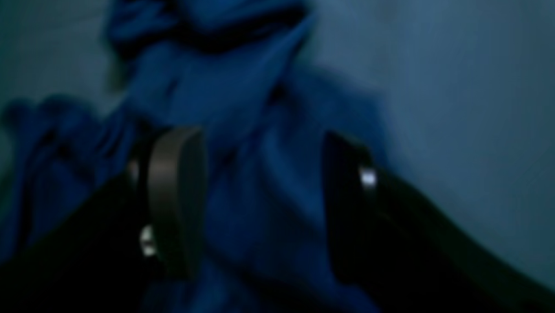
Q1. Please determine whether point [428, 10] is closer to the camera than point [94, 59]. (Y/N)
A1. Y

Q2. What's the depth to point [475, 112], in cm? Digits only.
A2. 14.9

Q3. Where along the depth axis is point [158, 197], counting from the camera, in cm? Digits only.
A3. 8.3

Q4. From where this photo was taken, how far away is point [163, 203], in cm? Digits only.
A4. 8.3

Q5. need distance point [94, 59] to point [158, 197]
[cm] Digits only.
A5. 27.9

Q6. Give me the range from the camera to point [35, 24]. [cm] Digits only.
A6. 38.6

